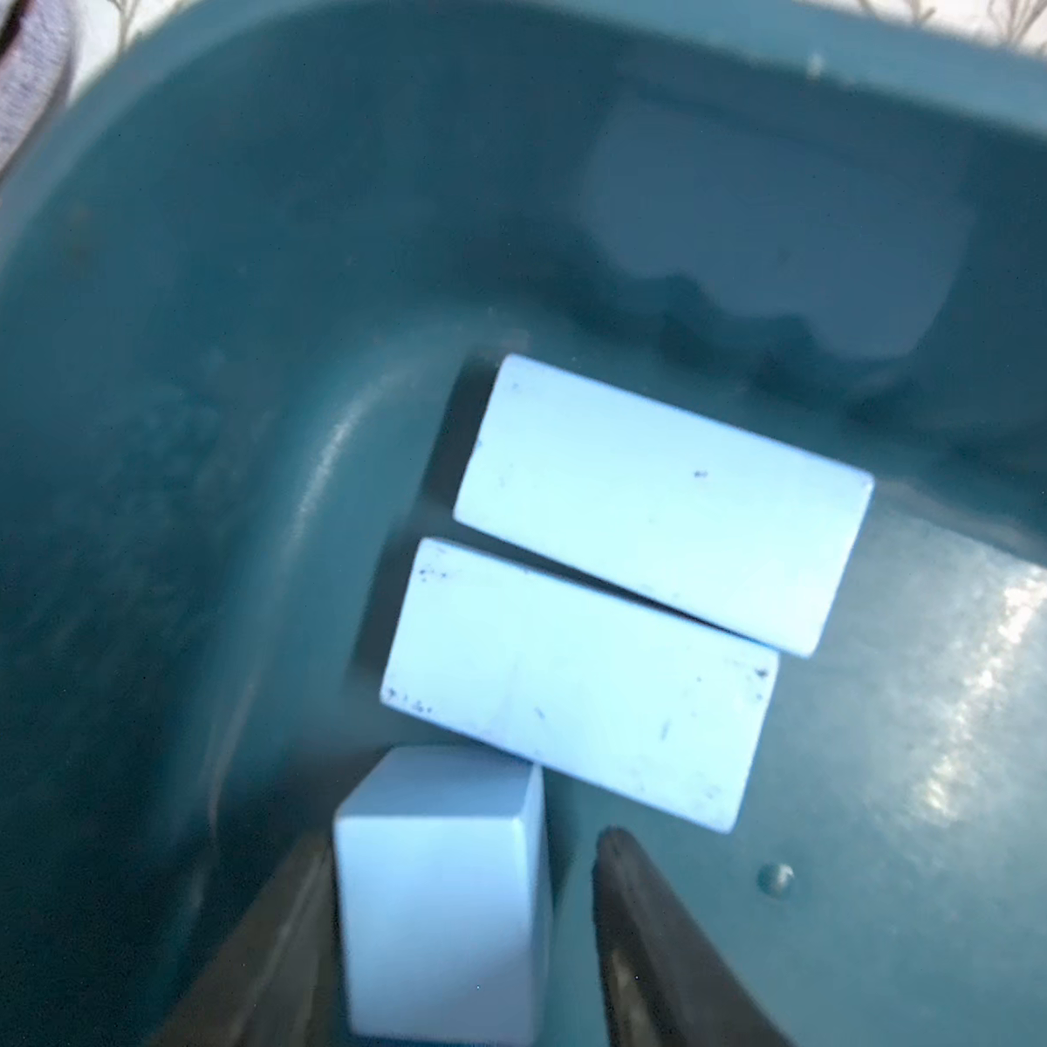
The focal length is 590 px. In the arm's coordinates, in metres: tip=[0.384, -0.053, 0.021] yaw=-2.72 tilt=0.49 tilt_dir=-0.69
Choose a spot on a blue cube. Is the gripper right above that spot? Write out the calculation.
Blue cube: at (441, 893)
Spot straight below the gripper: (486, 849)
Offset right in the image ≈ -0.002 m
Offset up in the image ≈ 0.004 m
Image right, in the arm's axes = (cos(yaw), sin(yaw)) = (cos(-2.72), sin(-2.72)) = (-0.912, -0.409)
Image up, in the arm's axes = (-sin(yaw), cos(yaw)) = (0.409, -0.912)
Move = offset right · image right + offset up · image up = -0.002 · (-0.912, -0.409) + 0.004 · (0.409, -0.912) = (0.003, -0.003) m
Target = tip + move = (0.384, -0.053) + (0.003, -0.003) = (0.387, -0.056) m
Length of the move = √(0.003² + (-0.003)²) = 0.004 m
Lined up (within 0.02 m)? 0.004 < 0.02, so yes
